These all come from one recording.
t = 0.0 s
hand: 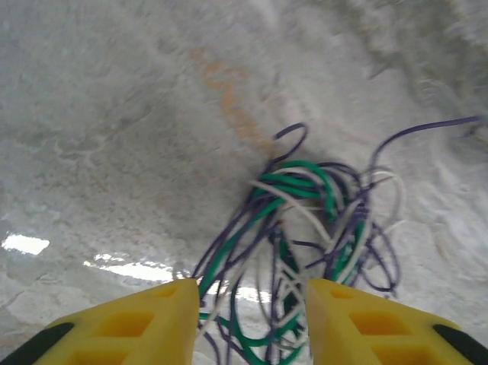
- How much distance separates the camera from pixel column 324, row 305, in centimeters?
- 7.3 centimeters.
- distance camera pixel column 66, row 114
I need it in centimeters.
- 11.7 centimeters.
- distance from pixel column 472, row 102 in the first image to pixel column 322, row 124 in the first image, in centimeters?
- 11.0 centimeters.
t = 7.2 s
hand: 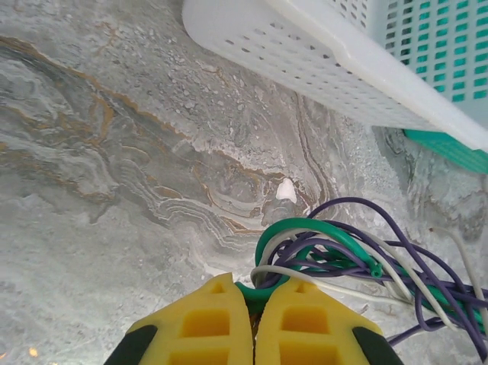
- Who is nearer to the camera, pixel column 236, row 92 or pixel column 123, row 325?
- Pixel column 123, row 325.
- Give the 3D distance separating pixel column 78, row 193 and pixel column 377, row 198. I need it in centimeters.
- 26.5 centimeters.
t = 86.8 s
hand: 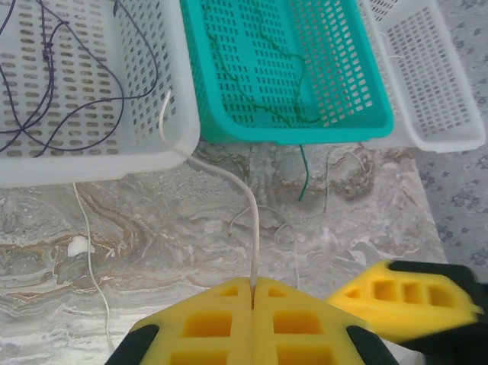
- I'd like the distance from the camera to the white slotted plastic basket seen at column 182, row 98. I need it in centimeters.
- 23.9 centimeters.
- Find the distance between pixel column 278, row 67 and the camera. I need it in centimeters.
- 45.2 centimeters.
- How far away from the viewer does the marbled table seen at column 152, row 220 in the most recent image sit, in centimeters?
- 30.6 centimeters.
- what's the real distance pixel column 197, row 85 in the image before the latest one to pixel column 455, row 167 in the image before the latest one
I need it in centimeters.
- 40.2 centimeters.
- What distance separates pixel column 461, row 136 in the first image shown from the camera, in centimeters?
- 18.9 centimeters.
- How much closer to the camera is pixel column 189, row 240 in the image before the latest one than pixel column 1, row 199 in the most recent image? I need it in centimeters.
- 6.7 centimeters.
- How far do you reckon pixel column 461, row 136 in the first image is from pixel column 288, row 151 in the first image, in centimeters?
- 12.3 centimeters.
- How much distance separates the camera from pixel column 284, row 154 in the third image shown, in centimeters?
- 41.8 centimeters.
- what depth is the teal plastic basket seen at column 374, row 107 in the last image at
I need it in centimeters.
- 39.2 centimeters.
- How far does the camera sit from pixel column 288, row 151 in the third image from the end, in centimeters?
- 15.1 centimeters.
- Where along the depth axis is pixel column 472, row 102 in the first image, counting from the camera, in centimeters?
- 18.6 centimeters.
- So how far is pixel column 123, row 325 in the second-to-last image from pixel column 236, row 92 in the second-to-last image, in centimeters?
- 15.7 centimeters.
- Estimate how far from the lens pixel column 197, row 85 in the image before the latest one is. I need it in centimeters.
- 18.7 centimeters.
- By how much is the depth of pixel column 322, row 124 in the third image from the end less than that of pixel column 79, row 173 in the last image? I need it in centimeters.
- 3.4 centimeters.
